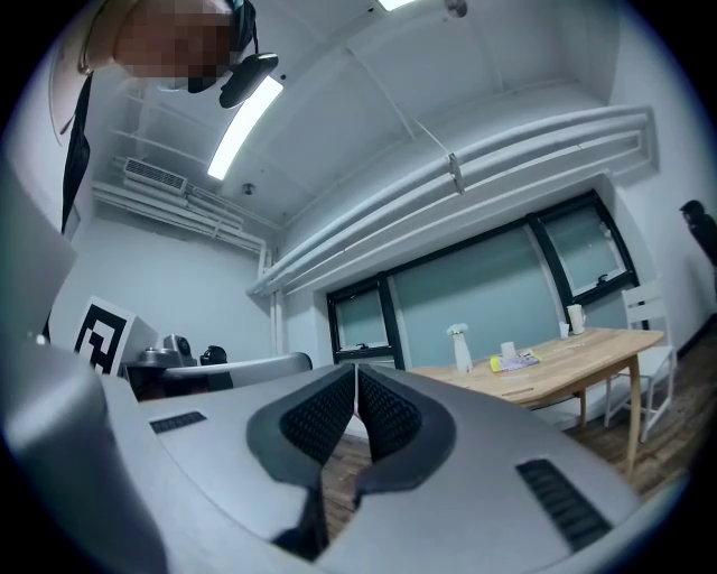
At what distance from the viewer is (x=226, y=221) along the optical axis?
204.1 cm

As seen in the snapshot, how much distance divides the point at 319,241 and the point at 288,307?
4.769ft

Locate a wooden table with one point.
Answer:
[559, 364]

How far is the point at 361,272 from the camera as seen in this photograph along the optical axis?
1.894 m

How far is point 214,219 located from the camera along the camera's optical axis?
1.898 meters

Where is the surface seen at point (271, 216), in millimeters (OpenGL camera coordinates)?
(-1559, 1197, -2697)

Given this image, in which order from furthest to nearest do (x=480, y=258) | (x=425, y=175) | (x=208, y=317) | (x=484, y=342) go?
(x=208, y=317), (x=480, y=258), (x=484, y=342), (x=425, y=175)

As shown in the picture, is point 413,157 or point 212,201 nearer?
point 413,157

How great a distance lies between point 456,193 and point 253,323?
298.2cm

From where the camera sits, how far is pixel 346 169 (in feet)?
6.894

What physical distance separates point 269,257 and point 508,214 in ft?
10.443

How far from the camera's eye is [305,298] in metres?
2.302

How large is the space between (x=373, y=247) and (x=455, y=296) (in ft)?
3.176

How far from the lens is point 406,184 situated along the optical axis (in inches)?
41.39

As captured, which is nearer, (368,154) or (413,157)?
(413,157)

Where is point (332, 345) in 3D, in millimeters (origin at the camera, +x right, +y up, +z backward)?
(-362, -824, -2163)

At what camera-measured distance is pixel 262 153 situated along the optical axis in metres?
1.681

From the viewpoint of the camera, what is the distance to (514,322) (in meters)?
1.137
